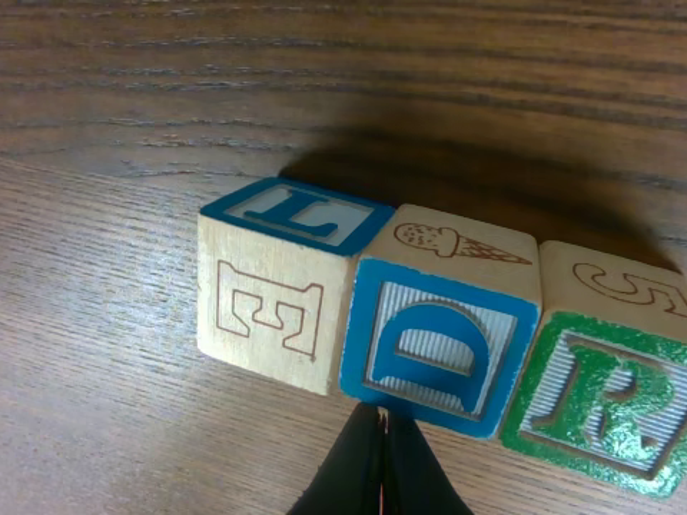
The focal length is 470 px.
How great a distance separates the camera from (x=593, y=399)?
7.0 cm

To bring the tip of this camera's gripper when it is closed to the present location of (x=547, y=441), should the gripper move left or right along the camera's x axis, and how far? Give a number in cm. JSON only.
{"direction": "right", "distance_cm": 2.7}

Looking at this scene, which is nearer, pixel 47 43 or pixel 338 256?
pixel 338 256

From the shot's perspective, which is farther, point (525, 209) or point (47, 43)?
point (47, 43)

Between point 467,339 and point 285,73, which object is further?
point 285,73

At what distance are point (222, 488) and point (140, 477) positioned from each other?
35mm

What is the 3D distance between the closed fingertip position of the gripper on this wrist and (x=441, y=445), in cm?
3.8

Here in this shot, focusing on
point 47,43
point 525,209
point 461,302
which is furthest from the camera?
point 47,43

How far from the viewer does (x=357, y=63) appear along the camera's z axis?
9.3 cm

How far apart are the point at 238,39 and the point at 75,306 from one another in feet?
0.327

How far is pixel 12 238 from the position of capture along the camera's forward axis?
14.7cm

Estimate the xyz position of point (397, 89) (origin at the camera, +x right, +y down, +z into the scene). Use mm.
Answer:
(11, -34, 93)

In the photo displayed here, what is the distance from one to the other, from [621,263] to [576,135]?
0.026 metres

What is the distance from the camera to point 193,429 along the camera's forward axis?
0.506 feet

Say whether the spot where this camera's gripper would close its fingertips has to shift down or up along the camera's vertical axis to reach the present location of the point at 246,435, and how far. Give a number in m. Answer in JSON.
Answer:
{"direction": "down", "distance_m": 0.021}

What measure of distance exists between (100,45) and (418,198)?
82mm

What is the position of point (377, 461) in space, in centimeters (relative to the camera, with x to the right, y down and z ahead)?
(0.6, 3.4, 7.6)

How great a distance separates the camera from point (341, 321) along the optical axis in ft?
0.266

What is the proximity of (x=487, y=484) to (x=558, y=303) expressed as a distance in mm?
77

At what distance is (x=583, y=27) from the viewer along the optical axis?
0.078m

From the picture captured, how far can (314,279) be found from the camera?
3.13 inches

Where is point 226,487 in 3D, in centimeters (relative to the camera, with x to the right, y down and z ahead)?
(-3.9, 7.8, 16.0)

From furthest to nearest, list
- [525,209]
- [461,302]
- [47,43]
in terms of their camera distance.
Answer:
1. [47,43]
2. [525,209]
3. [461,302]

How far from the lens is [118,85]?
114mm

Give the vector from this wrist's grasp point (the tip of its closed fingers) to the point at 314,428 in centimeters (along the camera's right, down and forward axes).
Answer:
(-1.6, 1.5, 4.1)

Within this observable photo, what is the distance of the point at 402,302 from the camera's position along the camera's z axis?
7.4 centimetres
